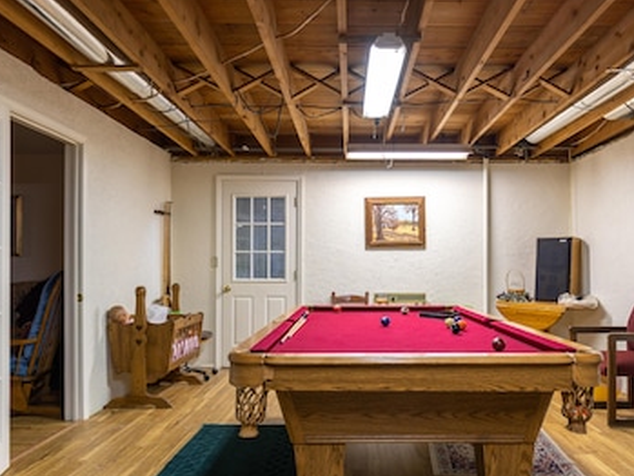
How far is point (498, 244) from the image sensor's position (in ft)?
18.8

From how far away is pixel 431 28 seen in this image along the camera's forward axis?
3203 millimetres

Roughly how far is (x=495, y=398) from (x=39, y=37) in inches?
119

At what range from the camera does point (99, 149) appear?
14.4 ft

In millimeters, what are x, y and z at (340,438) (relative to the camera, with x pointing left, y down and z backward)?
(-104, 836, -2078)

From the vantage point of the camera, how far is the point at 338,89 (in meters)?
4.20

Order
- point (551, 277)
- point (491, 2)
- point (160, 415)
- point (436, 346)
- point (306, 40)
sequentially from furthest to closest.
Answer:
point (551, 277) > point (160, 415) > point (306, 40) > point (491, 2) > point (436, 346)

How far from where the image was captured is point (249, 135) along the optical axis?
5949mm

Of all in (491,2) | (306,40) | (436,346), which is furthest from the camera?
(306,40)

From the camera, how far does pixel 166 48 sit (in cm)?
362

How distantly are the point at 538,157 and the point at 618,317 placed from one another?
2041mm

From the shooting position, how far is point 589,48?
340 centimetres

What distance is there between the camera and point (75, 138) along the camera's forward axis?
3.99 meters

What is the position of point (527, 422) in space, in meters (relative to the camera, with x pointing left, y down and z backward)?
(-0.88, 0.77, -2.04)

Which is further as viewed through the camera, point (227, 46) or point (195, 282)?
point (195, 282)

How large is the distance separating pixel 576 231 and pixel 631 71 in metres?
2.89

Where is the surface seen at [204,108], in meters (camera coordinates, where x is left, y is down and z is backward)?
(1.00, -1.17, -4.82)

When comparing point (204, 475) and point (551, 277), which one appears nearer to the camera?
point (204, 475)

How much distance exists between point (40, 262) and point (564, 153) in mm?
5677

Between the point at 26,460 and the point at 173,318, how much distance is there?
173 centimetres

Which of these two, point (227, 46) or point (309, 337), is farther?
point (227, 46)

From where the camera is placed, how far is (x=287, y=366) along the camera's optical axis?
6.16ft

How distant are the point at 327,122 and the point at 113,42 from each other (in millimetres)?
2576
